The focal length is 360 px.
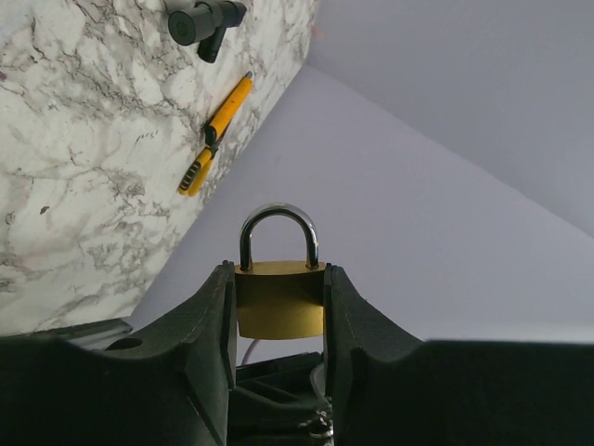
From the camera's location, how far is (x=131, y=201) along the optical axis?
0.47 m

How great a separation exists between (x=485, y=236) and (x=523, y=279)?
13.3cm

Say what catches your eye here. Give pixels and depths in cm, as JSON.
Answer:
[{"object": "padlock", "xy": [279, 311], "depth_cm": 13.8}]

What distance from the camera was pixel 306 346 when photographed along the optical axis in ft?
2.56

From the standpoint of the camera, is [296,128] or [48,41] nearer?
[48,41]

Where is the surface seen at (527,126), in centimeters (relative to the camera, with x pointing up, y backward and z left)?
(19.7, -70.5, -44.5)

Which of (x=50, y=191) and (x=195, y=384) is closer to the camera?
(x=195, y=384)

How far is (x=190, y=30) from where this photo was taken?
1.035ft

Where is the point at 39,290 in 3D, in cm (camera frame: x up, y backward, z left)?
(-6.7, -38.6, 28.0)

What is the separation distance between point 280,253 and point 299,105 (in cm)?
36.4

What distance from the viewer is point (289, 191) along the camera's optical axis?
84.6cm

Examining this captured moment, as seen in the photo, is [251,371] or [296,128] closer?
[251,371]

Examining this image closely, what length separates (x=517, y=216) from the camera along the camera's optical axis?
2.907ft

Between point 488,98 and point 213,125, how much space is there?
52.7cm

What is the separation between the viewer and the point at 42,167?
0.956 ft

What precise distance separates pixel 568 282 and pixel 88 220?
1007 mm

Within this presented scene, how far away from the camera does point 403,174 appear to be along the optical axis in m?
0.88

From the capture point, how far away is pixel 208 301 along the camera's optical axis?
0.10 m
